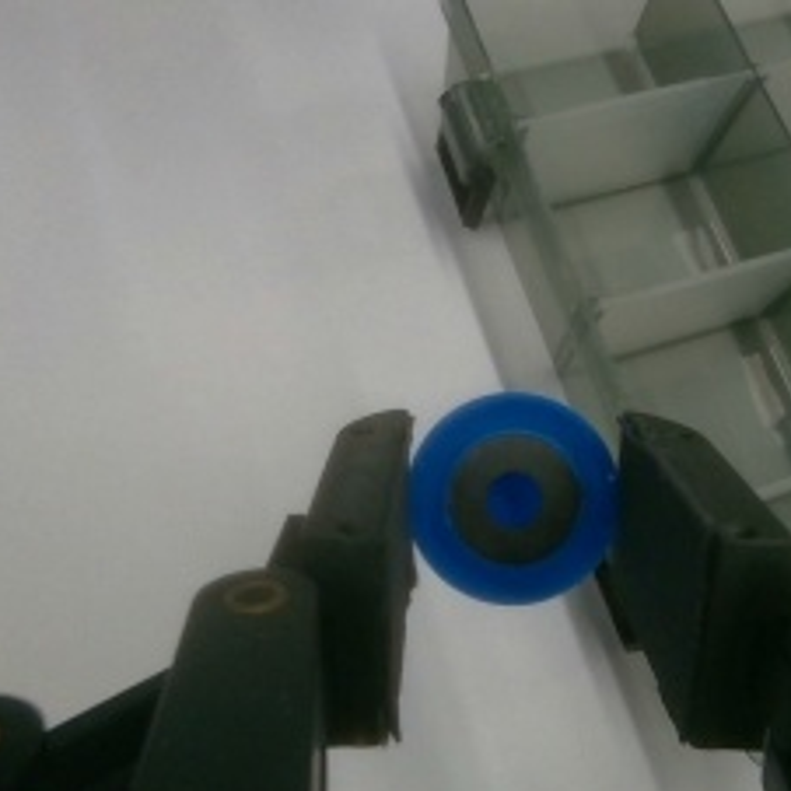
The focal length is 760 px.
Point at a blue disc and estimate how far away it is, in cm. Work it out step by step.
Location: (509, 516)
Edge pixels: (512, 393), (512, 603)
Apparent size = 603 - 393 = 210 px
Real size ~ 2.4 cm
Depth = focal length * real size / apparent size = 760 * 2.4 / 210 = 8.7 cm
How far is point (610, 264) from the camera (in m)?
0.213
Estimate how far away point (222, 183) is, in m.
0.209
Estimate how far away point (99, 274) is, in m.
0.198
